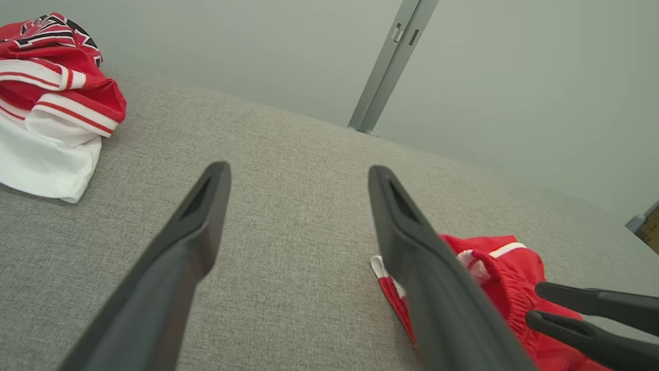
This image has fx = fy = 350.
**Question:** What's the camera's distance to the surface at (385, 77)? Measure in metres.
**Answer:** around 0.806 metres

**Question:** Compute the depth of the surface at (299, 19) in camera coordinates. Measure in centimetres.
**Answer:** around 67.1 centimetres

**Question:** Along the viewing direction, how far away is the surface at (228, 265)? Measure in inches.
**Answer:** around 9.6 inches

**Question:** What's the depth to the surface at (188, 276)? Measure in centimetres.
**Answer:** around 7.6 centimetres

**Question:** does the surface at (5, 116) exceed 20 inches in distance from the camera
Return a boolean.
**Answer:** false

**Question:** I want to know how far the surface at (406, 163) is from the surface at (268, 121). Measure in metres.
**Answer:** around 0.199 metres

